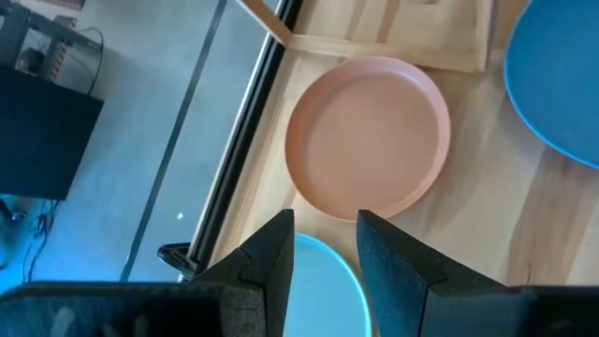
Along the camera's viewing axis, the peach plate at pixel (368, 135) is 34.7 centimeters out.
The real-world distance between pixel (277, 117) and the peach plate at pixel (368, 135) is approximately 13.3 centimeters.
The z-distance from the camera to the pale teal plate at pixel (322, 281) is 34.1 centimeters.
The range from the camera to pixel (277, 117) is 41.6 centimeters.
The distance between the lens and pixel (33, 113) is 206.1 centimeters.
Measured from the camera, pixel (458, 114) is 30.6 centimeters away.
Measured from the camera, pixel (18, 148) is 206.7 centimeters away.
